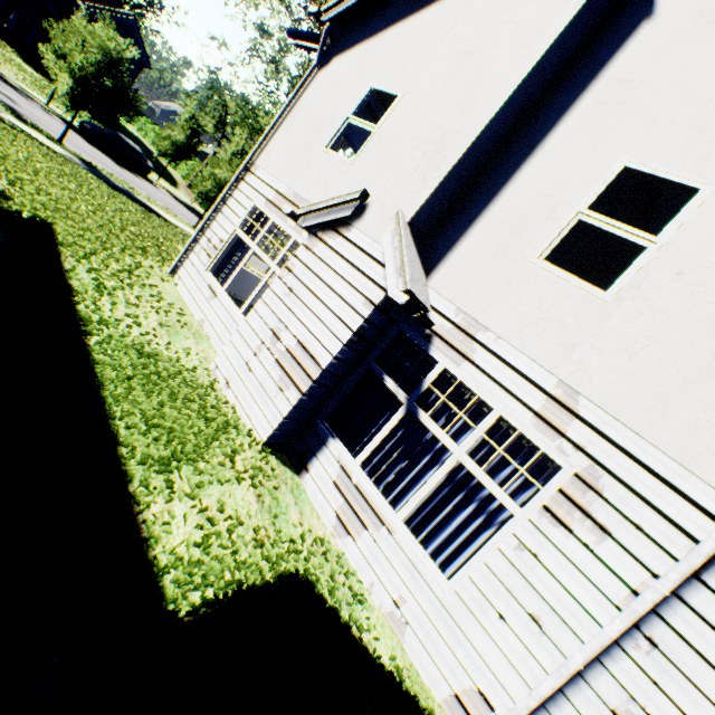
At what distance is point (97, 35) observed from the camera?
16.5 meters

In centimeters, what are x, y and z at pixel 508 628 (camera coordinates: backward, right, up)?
(-370, 157, -280)

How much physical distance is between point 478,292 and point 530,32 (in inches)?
138

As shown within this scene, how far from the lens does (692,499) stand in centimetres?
326

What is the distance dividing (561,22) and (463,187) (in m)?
2.17

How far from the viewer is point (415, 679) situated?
3.82 meters

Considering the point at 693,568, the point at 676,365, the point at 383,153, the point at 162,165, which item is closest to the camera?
the point at 693,568

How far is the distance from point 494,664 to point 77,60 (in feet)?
88.1

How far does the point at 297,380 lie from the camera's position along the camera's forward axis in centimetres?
524

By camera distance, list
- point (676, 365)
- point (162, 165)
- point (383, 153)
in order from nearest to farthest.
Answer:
point (676, 365), point (383, 153), point (162, 165)

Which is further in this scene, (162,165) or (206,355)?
(162,165)

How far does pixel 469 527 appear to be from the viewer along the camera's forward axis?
4414mm

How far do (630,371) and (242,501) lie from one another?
4.44 m

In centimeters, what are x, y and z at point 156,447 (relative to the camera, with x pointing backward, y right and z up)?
(-374, -210, -94)

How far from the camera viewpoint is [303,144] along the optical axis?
7.68m

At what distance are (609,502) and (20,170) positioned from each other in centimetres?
1337

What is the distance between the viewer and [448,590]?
406cm

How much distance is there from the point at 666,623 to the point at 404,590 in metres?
2.48

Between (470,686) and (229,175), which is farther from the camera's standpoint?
(229,175)

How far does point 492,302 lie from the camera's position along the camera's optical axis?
15.4 ft

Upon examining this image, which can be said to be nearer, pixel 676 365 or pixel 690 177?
pixel 676 365

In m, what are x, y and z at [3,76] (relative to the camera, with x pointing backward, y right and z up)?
(-23.14, -22.89, 18.19)

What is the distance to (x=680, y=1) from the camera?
14.6 ft
